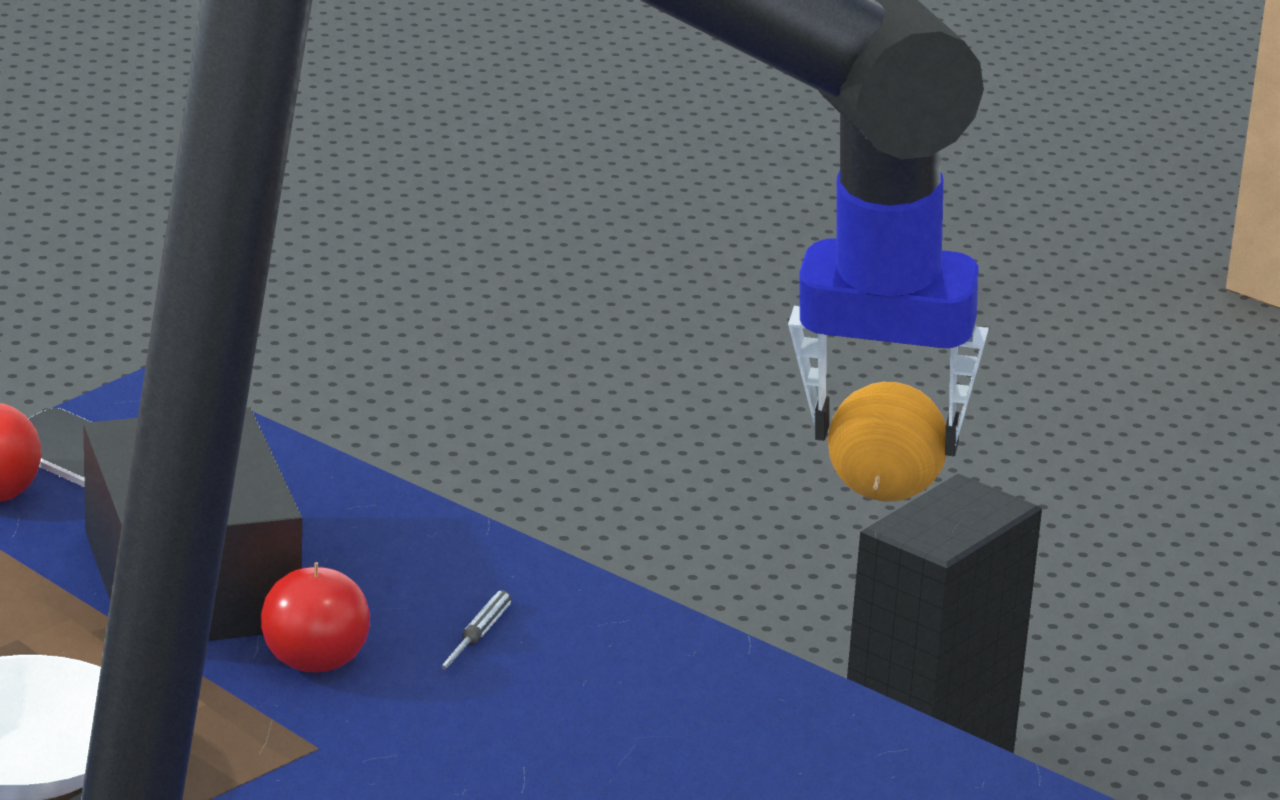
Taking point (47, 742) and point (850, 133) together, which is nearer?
point (850, 133)

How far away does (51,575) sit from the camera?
2593 mm

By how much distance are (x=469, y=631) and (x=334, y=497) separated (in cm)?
23.3

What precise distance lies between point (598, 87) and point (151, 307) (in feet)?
3.300

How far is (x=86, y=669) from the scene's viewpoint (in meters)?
2.413

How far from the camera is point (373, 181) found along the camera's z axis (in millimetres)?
5128

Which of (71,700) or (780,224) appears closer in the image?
(71,700)

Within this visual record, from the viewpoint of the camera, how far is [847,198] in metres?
1.981

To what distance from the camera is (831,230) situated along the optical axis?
506.0cm

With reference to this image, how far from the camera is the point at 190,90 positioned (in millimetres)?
1861

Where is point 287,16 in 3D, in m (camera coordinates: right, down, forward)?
(-0.177, -0.192, 1.834)

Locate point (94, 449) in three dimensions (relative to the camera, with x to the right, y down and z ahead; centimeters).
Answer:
(-38.4, 3.5, 257.1)

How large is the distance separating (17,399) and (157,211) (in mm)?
587

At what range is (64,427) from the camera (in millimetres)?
2777

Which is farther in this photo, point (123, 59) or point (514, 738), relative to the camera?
point (123, 59)

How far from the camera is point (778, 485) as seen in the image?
4386 millimetres

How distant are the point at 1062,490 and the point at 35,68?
1842 mm

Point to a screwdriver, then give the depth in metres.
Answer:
[481,623], 2.541 metres
